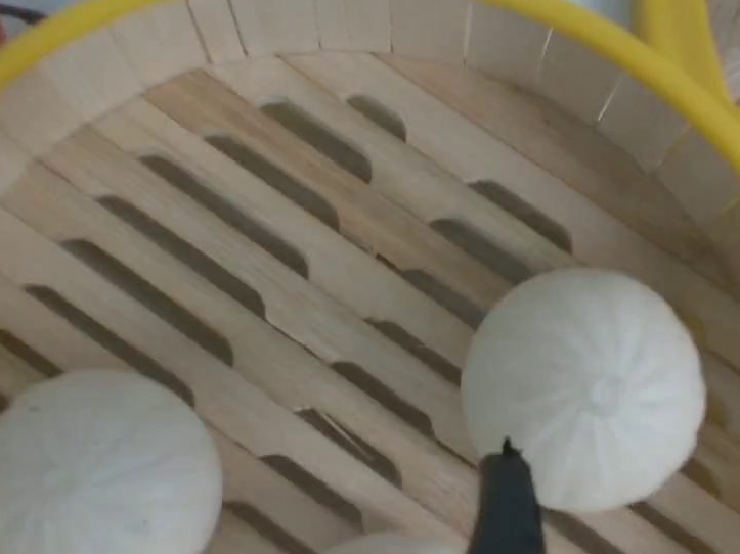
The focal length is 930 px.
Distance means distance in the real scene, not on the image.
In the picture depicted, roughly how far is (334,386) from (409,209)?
4.6 cm

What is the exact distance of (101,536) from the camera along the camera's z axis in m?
0.18

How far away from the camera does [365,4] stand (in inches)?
8.15

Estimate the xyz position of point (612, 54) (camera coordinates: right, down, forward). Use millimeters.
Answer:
(49, -45, 188)

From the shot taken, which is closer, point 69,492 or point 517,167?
point 69,492

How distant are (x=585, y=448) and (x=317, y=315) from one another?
69 millimetres

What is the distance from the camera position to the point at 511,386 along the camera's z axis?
18.4 cm

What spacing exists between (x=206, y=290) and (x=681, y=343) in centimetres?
10.6

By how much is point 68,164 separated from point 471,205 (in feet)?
0.32

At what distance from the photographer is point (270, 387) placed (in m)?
0.21

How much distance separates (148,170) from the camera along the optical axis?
0.22 metres

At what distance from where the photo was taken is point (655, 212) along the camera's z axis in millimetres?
212

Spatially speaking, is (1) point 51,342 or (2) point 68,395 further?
(1) point 51,342

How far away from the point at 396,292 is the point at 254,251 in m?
0.04

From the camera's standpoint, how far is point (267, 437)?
21.1cm

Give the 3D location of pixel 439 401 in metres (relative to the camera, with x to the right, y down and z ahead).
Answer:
(0.016, 0.029, 0.212)

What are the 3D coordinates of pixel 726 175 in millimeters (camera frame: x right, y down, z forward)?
(72, -20, 188)

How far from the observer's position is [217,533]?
209 mm

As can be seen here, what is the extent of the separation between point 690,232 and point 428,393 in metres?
0.07

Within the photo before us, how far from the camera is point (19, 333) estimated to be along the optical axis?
216 mm

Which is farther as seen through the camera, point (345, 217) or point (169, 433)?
point (345, 217)
